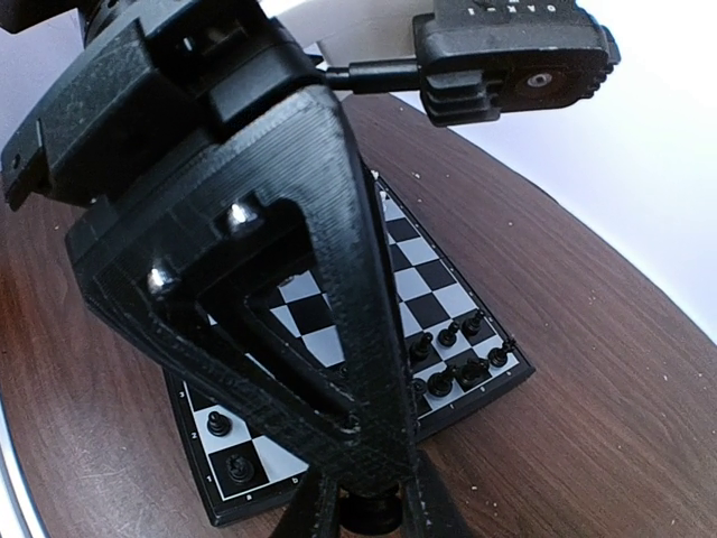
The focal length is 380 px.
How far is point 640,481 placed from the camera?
249mm

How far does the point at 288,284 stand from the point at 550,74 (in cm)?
26.8

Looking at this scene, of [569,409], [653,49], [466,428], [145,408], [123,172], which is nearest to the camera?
[123,172]

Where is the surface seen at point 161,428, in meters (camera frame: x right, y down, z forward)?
(-0.144, 0.115, 0.227)

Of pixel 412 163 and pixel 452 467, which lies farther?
pixel 412 163

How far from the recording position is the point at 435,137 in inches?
23.09

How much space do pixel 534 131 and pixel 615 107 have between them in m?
0.143

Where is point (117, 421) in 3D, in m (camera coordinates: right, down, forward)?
(-0.180, 0.113, 0.220)

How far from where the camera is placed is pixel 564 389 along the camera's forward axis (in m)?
0.309

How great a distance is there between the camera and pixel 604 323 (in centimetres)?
37.6

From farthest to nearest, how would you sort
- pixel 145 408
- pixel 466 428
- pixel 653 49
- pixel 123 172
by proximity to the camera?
1. pixel 653 49
2. pixel 466 428
3. pixel 145 408
4. pixel 123 172

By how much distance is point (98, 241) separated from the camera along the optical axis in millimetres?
64

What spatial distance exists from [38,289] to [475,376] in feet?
1.315

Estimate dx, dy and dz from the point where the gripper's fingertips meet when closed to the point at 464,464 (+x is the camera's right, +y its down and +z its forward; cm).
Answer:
(7.3, 9.4, 16.0)

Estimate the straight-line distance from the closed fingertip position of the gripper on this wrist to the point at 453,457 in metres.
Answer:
0.196

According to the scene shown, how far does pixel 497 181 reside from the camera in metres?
0.531

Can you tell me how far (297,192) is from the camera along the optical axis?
0.199ft

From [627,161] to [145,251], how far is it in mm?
591

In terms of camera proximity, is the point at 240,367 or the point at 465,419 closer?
the point at 240,367

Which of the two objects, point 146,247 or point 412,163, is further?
point 412,163

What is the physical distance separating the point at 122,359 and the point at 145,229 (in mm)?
256

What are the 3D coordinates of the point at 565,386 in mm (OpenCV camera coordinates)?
(190, 113, 313)

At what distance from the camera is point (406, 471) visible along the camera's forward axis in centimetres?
7.2

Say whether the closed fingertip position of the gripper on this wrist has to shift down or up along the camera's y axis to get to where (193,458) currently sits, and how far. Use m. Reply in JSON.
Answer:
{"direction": "down", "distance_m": 0.070}

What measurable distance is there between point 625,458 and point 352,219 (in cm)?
37.0

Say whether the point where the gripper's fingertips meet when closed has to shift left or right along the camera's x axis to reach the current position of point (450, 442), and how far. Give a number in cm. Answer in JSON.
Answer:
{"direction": "right", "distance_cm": 6.4}

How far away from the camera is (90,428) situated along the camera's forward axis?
0.689ft
